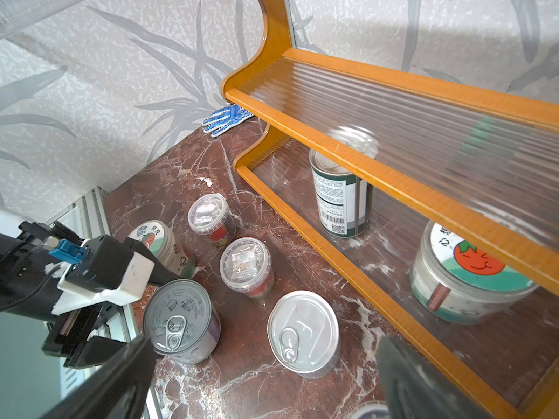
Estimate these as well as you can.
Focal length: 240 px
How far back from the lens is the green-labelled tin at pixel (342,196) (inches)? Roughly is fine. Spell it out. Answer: eleven inches
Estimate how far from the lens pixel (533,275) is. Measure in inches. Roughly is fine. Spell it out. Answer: six inches
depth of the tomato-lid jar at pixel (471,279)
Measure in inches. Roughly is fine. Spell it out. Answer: eight inches
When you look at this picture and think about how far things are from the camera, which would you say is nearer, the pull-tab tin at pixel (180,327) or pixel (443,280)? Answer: pixel (443,280)
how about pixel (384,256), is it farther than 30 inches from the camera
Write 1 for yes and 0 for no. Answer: 0
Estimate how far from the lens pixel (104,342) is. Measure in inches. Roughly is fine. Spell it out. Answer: eight inches
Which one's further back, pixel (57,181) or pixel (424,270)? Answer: pixel (57,181)
